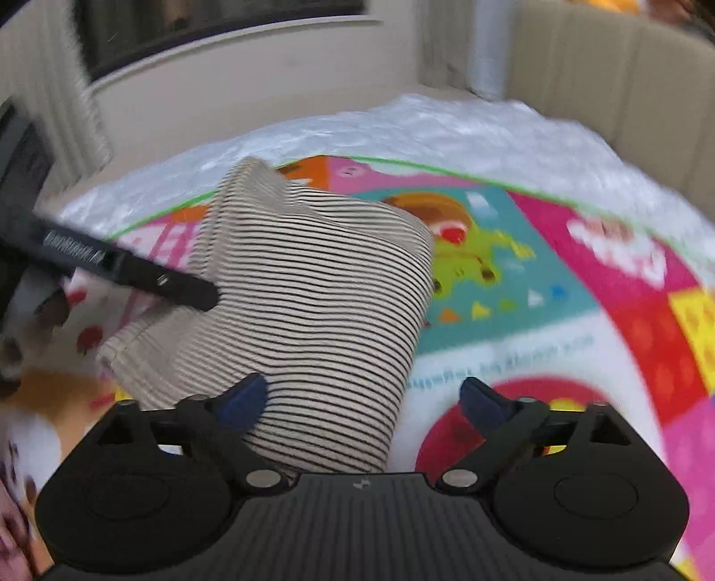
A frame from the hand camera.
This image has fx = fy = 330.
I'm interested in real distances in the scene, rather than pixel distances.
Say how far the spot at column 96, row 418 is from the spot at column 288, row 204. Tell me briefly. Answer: Straight line: 0.204m.
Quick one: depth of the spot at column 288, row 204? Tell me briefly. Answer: 0.211m.
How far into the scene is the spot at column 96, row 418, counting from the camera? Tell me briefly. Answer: It's 0.168m away.
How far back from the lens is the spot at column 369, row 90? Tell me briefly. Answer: Around 1.244m.
